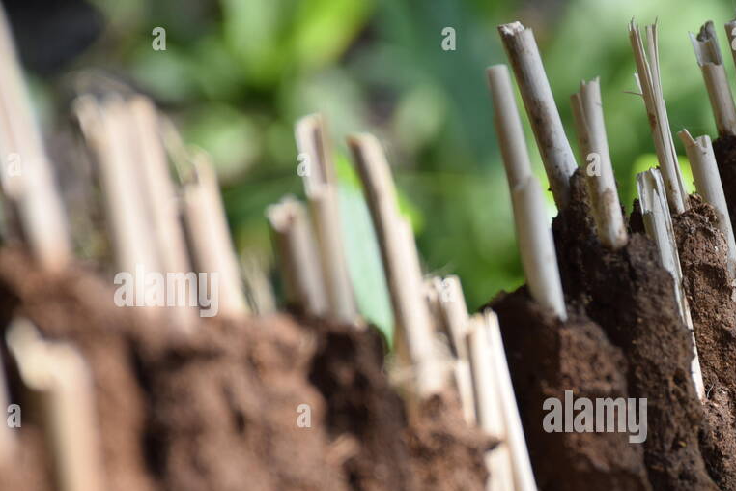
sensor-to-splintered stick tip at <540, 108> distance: 429 mm.
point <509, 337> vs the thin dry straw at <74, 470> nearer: The thin dry straw at <74, 470>.
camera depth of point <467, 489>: 380 mm.
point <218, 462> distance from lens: 347 mm.
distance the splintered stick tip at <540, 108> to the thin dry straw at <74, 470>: 158 mm.
